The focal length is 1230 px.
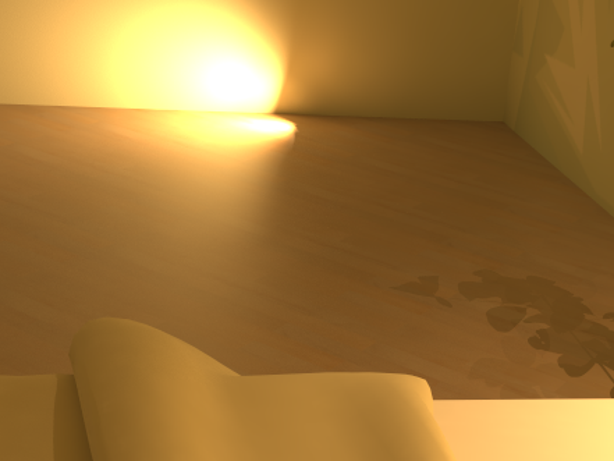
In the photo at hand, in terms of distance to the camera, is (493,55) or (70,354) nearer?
(70,354)

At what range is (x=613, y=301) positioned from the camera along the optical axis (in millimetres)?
3140

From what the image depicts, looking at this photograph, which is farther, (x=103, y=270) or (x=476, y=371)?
(x=103, y=270)

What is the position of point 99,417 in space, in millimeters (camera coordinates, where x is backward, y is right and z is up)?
(-1440, -239, -213)

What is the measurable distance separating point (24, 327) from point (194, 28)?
6.21 feet

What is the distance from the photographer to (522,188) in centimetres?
394

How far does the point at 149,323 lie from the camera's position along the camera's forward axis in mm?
2782

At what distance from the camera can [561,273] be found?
329 centimetres

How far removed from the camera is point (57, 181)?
361 centimetres

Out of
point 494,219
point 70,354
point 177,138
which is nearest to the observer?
point 70,354

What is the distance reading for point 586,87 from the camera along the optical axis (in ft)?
12.9

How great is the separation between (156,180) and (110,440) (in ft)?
7.74

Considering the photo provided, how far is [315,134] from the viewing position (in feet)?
14.1

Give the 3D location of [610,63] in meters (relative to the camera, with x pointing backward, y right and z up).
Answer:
(-3.77, 0.93, 0.51)

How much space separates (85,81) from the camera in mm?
4347

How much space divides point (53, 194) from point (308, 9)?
4.39 feet

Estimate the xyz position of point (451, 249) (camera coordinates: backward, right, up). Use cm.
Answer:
(-338, 39, -5)

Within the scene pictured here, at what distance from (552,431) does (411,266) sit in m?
1.55

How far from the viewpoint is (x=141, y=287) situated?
296cm

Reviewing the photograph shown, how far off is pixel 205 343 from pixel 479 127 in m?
2.15

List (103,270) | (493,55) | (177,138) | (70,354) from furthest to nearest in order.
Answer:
1. (493,55)
2. (177,138)
3. (103,270)
4. (70,354)

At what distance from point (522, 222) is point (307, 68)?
1189 millimetres

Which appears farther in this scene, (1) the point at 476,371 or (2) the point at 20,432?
(1) the point at 476,371
